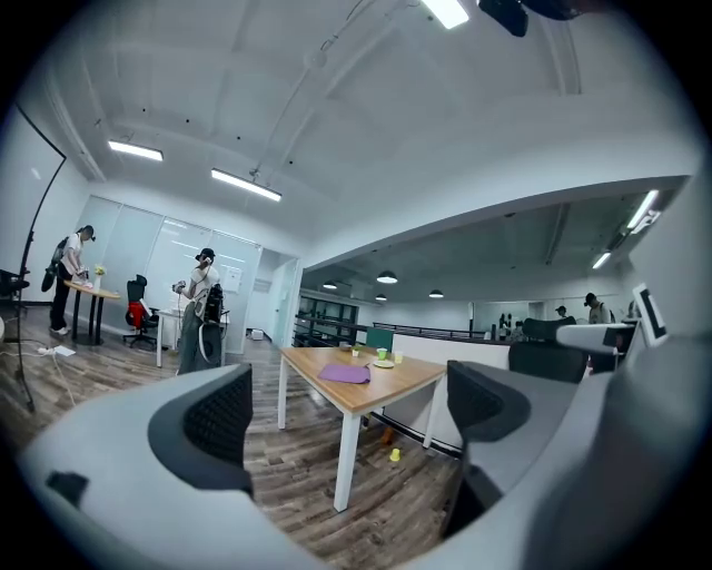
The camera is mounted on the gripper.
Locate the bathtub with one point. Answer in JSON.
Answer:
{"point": null}
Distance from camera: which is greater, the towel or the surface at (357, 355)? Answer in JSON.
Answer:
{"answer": "surface at (357, 355)"}
